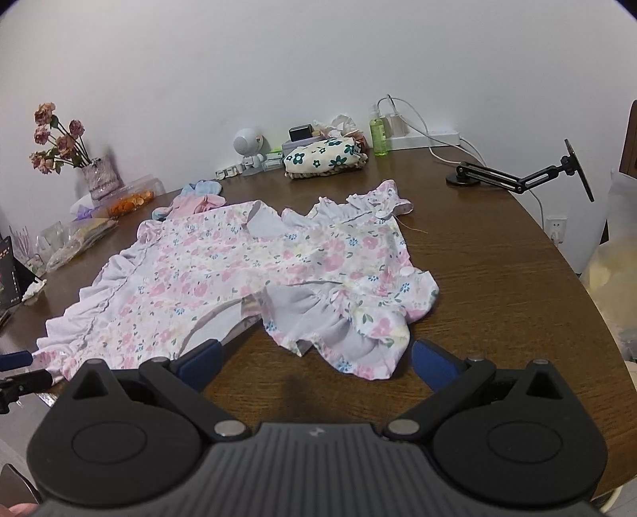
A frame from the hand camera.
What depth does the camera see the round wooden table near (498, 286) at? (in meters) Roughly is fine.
0.22 meters

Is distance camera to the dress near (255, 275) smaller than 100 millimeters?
No

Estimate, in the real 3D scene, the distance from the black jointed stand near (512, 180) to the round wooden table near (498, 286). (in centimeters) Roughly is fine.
25 centimeters

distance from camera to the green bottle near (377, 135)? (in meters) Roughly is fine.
0.62 meters

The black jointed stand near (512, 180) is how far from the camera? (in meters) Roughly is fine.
0.37 meters

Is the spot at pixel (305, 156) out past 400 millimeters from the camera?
Yes

